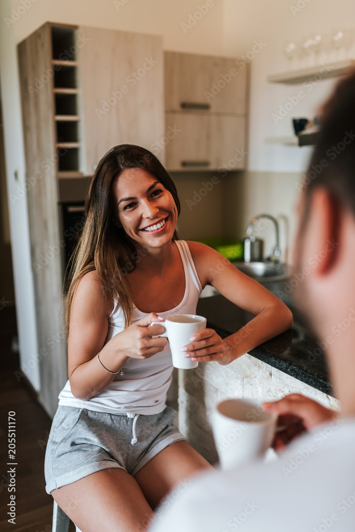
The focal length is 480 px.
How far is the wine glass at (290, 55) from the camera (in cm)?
270.9
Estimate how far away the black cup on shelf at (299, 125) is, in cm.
256.6
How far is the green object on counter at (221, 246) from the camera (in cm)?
325.2
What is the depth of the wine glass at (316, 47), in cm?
253.5
